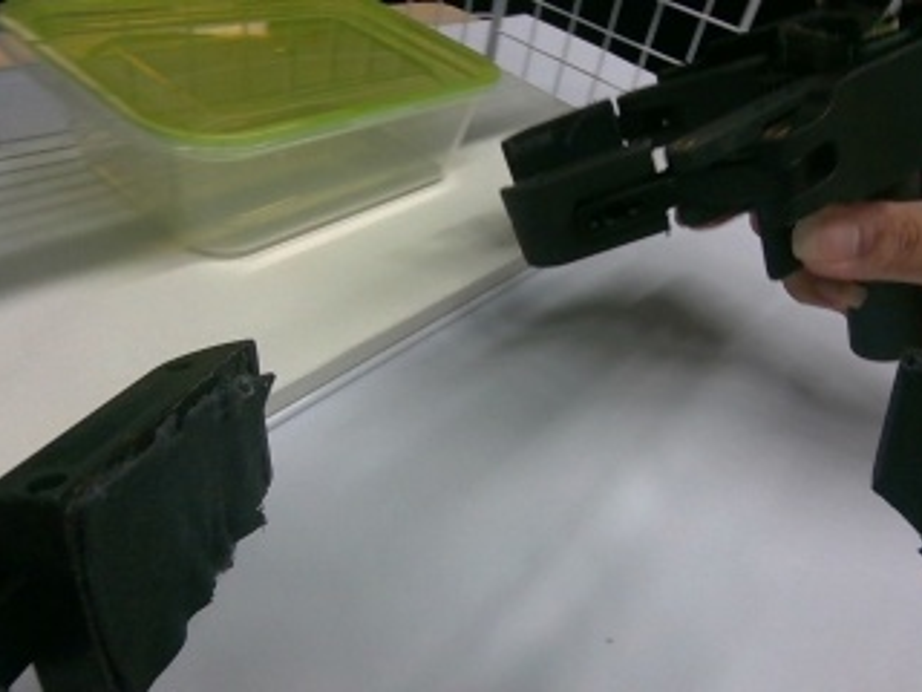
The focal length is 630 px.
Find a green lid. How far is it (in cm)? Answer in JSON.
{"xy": [226, 73], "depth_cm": 27.2}
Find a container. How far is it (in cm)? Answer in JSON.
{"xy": [350, 79], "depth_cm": 27.8}
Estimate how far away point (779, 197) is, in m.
0.146
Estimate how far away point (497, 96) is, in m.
0.374
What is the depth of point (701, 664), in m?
0.163
